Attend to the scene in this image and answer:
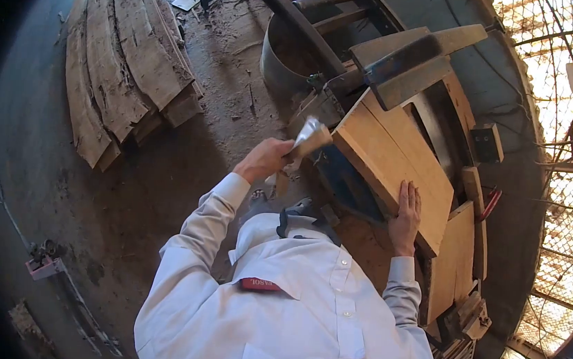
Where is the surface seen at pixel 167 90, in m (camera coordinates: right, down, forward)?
(-0.708, -0.519, 1.022)

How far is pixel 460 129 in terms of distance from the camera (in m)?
0.610

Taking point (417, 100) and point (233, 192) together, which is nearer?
point (233, 192)

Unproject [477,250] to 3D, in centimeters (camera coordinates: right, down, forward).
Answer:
(95.7, 35.2, 69.2)

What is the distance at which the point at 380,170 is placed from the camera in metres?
0.482

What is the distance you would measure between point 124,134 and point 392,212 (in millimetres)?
1460

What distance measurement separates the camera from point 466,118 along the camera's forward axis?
70.4 centimetres

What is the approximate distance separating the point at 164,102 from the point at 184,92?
137 mm

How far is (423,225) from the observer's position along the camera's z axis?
50.7 cm

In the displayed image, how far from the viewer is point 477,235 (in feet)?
2.188

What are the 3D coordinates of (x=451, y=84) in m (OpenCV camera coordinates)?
(0.733, -0.444, 0.672)

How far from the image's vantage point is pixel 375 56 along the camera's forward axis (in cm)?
44.2

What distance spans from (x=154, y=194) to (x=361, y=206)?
1.187 meters

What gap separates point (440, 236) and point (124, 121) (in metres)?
1.692

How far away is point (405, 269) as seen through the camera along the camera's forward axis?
1.426 feet

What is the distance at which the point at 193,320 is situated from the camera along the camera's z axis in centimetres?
17.7

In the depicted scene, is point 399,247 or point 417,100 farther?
point 417,100

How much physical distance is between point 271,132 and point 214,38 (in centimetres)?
93.8

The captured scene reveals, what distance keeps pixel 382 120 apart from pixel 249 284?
1.686 ft

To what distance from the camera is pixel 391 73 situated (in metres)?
0.392
